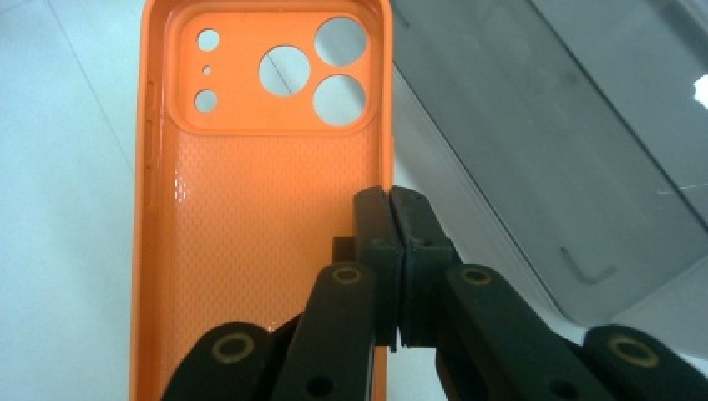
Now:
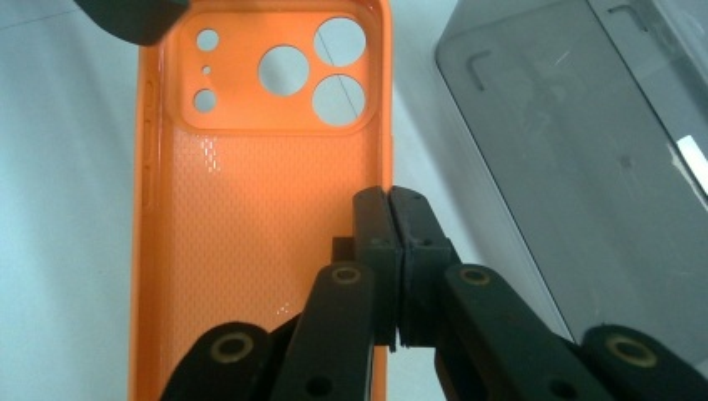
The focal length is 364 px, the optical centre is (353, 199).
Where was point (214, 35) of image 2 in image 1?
moved
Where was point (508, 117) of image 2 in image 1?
[440, 52]
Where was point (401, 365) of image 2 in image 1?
hidden
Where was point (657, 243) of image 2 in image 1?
[619, 160]
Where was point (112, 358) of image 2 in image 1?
[58, 346]
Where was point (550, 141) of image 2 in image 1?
[488, 69]
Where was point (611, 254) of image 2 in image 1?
[568, 179]
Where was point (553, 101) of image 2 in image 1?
[488, 27]
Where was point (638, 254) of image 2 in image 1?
[599, 175]
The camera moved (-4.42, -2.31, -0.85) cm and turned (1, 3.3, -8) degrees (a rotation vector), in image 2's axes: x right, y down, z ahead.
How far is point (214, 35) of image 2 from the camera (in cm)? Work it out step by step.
Same point in image 1: it moved, so can't triangulate
Depth ≈ 10.3 cm
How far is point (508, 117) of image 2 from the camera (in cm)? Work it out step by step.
Same point in image 1: (440, 52)
Lens distortion: small
With the camera's turn undone = (440, 52) rotated by (-1, -3.3, 8) degrees = (436, 73)
Disparity in x = 436 − 508 = -72 px
Pixels from centre = 436 − 353 = 83 px
Depth = (focal length × move right − pixels from centre × move ahead) ÷ disparity = (364 × (-4.42) − 83 × (-0.85)) ÷ (-72) = (-1608.88 − (-70.55)) ÷ (-72) = -1538.33 ÷ (-72) = 21.4 cm
